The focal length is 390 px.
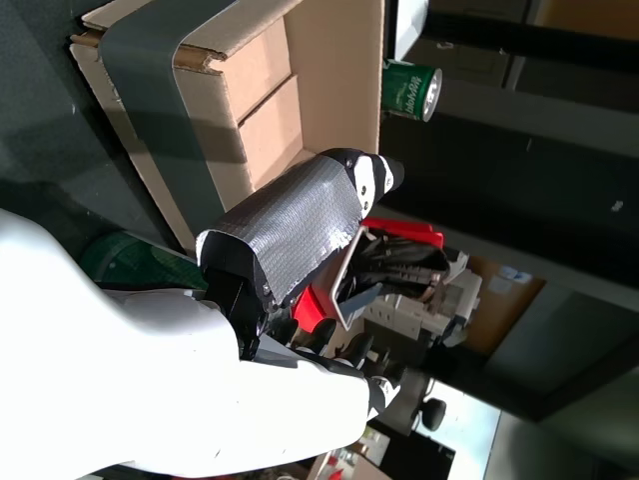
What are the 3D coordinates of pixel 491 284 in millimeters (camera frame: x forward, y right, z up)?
(4562, 1985, -488)

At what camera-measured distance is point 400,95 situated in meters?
0.38

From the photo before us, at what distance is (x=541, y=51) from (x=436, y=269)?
0.92 meters

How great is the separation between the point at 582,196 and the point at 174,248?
109.53 inches

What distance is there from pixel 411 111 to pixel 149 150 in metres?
0.26

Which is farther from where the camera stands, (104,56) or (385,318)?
(385,318)

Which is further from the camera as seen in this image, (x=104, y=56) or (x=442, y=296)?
(x=442, y=296)

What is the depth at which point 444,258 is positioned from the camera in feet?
4.78

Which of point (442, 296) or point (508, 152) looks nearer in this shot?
point (508, 152)

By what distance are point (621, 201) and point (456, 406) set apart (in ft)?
10.90

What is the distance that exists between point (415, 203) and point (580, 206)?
1194 millimetres

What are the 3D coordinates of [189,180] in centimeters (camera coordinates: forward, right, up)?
(22.9, -7.8, 3.6)

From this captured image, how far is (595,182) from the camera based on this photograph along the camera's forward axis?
2.33 metres

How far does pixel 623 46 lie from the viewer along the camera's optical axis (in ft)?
1.93

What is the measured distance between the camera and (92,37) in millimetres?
188

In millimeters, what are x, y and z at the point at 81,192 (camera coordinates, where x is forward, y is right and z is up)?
(224, -139, 29)

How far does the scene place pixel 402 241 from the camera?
1454 mm

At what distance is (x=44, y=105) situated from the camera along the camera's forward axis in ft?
0.63

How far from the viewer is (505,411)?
467.0cm

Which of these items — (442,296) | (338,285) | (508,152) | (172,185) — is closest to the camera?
(172,185)

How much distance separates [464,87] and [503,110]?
234 millimetres

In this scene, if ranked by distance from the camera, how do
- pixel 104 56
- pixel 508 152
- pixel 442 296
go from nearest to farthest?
pixel 104 56, pixel 508 152, pixel 442 296

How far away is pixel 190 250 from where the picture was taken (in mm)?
308
